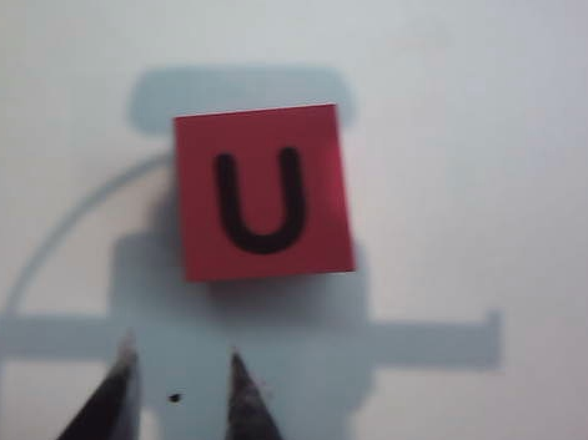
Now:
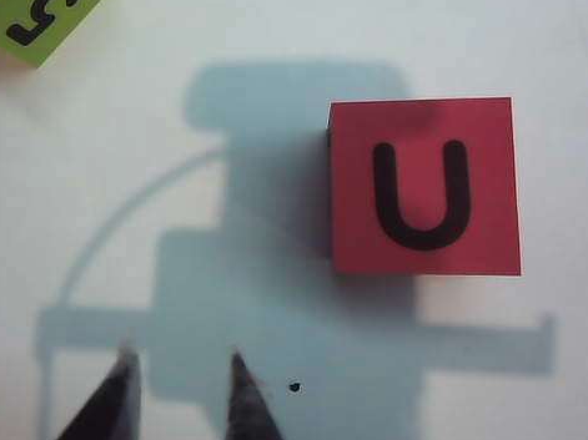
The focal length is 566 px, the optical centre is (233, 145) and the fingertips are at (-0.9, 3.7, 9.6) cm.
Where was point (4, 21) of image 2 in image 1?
out of view
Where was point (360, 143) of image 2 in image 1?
[202, 156]
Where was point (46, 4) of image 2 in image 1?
out of view
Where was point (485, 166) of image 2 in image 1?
[316, 170]
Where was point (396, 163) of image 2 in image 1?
[237, 173]
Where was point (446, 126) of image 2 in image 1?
[279, 135]
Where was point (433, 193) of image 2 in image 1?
[272, 199]
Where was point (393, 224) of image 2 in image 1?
[239, 232]
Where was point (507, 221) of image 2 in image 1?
[338, 221]
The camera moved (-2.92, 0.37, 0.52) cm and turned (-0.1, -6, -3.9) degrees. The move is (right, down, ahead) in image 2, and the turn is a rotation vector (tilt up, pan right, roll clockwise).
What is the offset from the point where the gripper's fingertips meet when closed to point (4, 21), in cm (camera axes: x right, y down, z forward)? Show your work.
Same point in image 1: out of view, so can't triangulate
Depth by eye ≈ 20.2 cm
Right of the camera = (x − centre x) × depth ÷ focal length = (4 − 233) × 20.2 ÷ 566 = -8.2 cm
Down from the camera = (y − centre y) × depth ÷ focal length = (21 − 145) × 20.2 ÷ 566 = -4.4 cm
Offset = (right, down, depth) − fingertips = (-8.2, -4.4, 20.2) − (-0.9, 3.7, 9.6) = (-7.3, -8.1, 10.6) cm
Is that point where the fingertips would close? no
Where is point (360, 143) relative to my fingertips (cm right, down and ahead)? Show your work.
Same point in image 1: (202, 156)
Lens distortion: small
Without the rotation = (202, 156) rotated by (0.1, 6, 3.9) degrees = (261, 155)
Disparity in x = 261 − 360 = -99 px
Pixels from centre = 261 − 233 = 28 px
Depth = (focal length × move right − pixels from centre × move ahead) ÷ disparity = (566 × (-2.92) − 28 × 0.52) ÷ (-99) = (-1652.72 − 14.56) ÷ (-99) = -1667.28 ÷ (-99) = 16.8 cm
Right of the camera = (x − centre x) × depth ÷ focal length = (360 − 233) × 16.8 ÷ 566 = 3.8 cm
Down from the camera = (y − centre y) × depth ÷ focal length = (143 − 145) × 16.8 ÷ 566 = -0.1 cm
Offset = (right, down, depth) − fingertips = (3.8, -0.1, 16.8) − (-0.9, 3.7, 9.6) = (4.7, -3.8, 7.2) cm
Is that point where the fingertips would close? no
